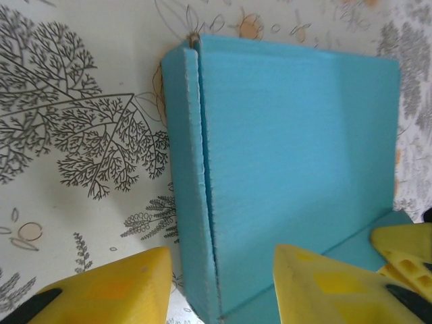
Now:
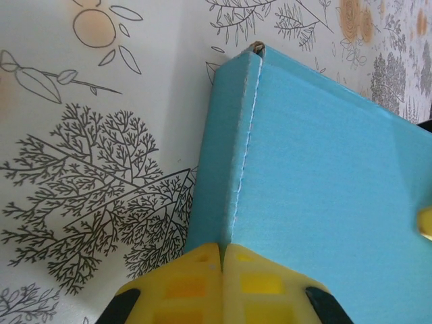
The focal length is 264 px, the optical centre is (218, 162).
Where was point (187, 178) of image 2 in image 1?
[130, 102]
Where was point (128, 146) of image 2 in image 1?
[63, 58]
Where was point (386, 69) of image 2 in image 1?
[400, 40]
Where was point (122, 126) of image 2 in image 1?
[56, 37]
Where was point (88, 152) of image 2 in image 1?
[18, 54]
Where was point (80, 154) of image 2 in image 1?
[10, 55]
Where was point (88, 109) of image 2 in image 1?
[18, 13]
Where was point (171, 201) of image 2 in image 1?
[111, 121]
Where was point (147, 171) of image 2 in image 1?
[84, 86]
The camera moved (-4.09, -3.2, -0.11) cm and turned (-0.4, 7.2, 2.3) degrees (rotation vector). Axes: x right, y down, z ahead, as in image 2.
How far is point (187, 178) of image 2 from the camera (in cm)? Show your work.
Same point in image 1: (130, 102)
Lens distortion: small
Corrected for the turn = (130, 102) rotated by (0.4, -7.2, -2.3) degrees = (89, 101)
Disparity in x = 89 - 187 = -98 px
Pixels from centre = 89 - 218 = -129 px
Depth = (focal length * move right - pixels from centre * move ahead) / disparity = (264 * (-4.09) - (-129) * (-0.11)) / (-98) = (-1079.76 - 14.19) / (-98) = -1093.95 / (-98) = 11.2 cm
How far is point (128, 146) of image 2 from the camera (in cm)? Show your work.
Same point in image 1: (63, 58)
Lens distortion: small
Corrected for the turn = (63, 58) rotated by (0.4, -7.2, -2.3) degrees = (9, 54)
Disparity in x = 9 - 128 = -119 px
Pixels from centre = 9 - 218 = -209 px
Depth = (focal length * move right - pixels from centre * move ahead) / disparity = (264 * (-4.09) - (-209) * (-0.11)) / (-119) = (-1079.76 - 22.99) / (-119) = -1102.75 / (-119) = 9.3 cm
